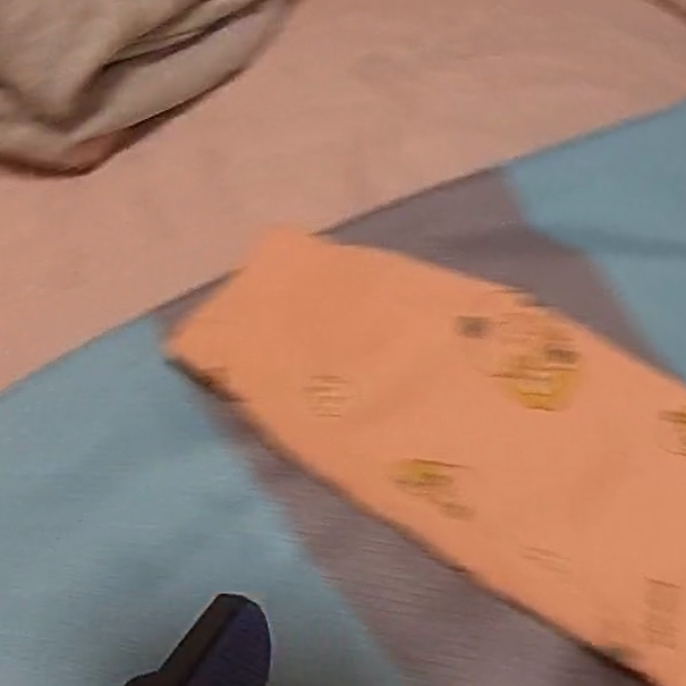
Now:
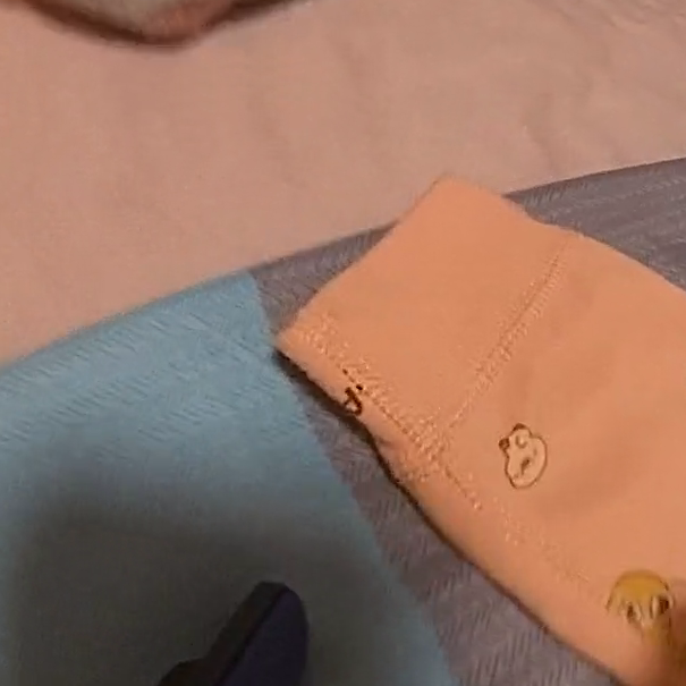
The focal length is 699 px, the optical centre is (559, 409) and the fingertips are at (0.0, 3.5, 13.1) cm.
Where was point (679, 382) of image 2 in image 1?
[449, 333]
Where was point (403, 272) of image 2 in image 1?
[248, 296]
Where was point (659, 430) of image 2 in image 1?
[433, 368]
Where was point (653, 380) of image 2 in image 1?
[430, 335]
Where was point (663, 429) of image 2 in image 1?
[437, 367]
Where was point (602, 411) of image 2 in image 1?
[391, 361]
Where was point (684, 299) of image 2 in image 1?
[452, 277]
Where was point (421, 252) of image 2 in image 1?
[259, 281]
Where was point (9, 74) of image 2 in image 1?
out of view
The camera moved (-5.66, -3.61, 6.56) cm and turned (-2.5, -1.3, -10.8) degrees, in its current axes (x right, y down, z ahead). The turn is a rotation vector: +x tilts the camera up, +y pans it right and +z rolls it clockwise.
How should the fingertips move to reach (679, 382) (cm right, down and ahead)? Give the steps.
In image 1: (449, 333)
Lens distortion: small
Without the rotation = (449, 333) rotated by (2.5, 1.3, 10.8) degrees = (484, 285)
Disparity in x = 484 - 679 = -195 px
Pixels from centre = 484 - 559 = -75 px
Depth = (focal length * move right - pixels from centre * move ahead) / disparity = (699 * (-5.66) - (-75) * 6.56) / (-195) = (-3956.34 - (-492)) / (-195) = -3464.34 / (-195) = 17.8 cm
Right of the camera = (x - centre x) * depth / focal length = (679 - 559) * 17.8 / 699 = 3.1 cm
Down from the camera = (y - centre y) * depth / focal length = (382 - 409) * 17.8 / 699 = -0.7 cm
Offset = (right, down, depth) - fingertips = (3.1, -0.7, 17.8) - (0.0, 3.5, 13.1) = (3.1, -4.2, 4.7) cm
Between the fingers? no
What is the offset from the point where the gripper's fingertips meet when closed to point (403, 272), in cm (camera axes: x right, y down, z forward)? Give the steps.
In image 1: (248, 296)
Lens distortion: too large to triangulate
Depth by eye ≈ 15.3 cm
Right of the camera = (x - centre x) * depth / focal length = (403 - 559) * 15.3 / 699 = -3.4 cm
Down from the camera = (y - centre y) * depth / focal length = (272 - 409) * 15.3 / 699 = -3.0 cm
Offset = (right, down, depth) - fingertips = (-3.4, -3.0, 15.3) - (0.0, 3.5, 13.1) = (-3.4, -6.5, 2.2) cm
Between the fingers? no
